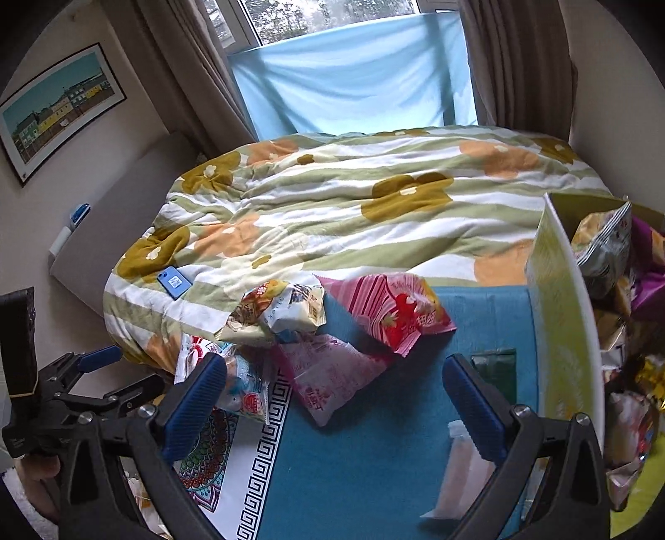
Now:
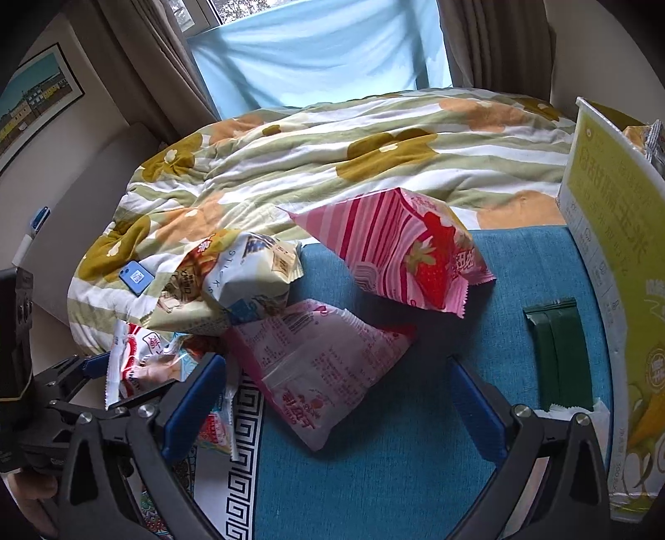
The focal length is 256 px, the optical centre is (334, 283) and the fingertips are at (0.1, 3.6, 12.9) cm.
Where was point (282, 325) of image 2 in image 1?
[311, 348]
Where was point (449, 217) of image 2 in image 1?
[422, 290]
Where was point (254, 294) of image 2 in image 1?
[295, 328]
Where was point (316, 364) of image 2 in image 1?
[328, 372]
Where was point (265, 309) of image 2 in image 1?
[301, 337]
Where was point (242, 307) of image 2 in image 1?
[287, 334]
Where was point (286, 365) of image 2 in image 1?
[310, 371]
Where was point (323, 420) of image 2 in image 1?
[328, 406]
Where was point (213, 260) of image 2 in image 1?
[268, 301]
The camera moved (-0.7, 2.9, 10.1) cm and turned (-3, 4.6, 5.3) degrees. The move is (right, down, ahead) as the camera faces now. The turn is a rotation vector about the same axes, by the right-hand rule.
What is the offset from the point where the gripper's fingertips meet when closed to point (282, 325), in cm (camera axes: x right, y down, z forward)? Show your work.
Same point in image 1: (311, 348)
Lens distortion: too large to triangulate
Depth ~ 13.9 cm
Right of the camera = (x - centre x) * depth / focal length = (282 - 334) * 13.9 / 256 = -2.8 cm
Down from the camera = (y - centre y) * depth / focal length = (325 - 283) * 13.9 / 256 = 2.3 cm
Offset = (right, down, depth) - fingertips = (-2.8, 2.3, 13.9) - (0.1, 3.6, 12.9) = (-2.9, -1.3, 1.0) cm
Would closing now pinch that exact spot? maybe
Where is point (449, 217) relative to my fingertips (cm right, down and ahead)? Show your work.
Same point in image 1: (422, 290)
Lens distortion: too large to triangulate
Depth ~ 13.1 cm
Right of the camera ~ 6.5 cm
Down from the camera ~ -3.7 cm
Offset = (right, down, depth) - fingertips = (6.5, -3.7, 13.1) - (0.1, 3.6, 12.9) = (6.4, -7.3, 0.2) cm
Would closing now pinch that exact spot? no
